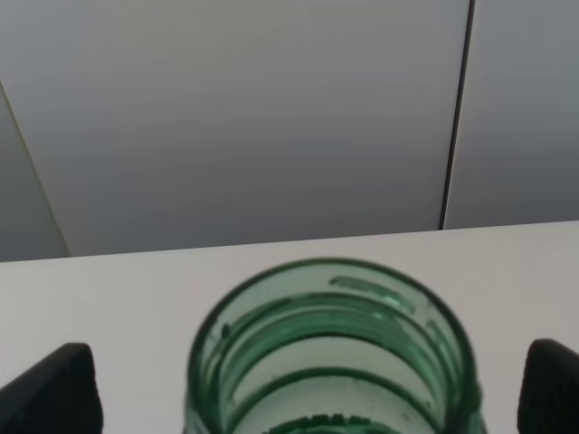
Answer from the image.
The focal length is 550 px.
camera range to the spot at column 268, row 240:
657 millimetres
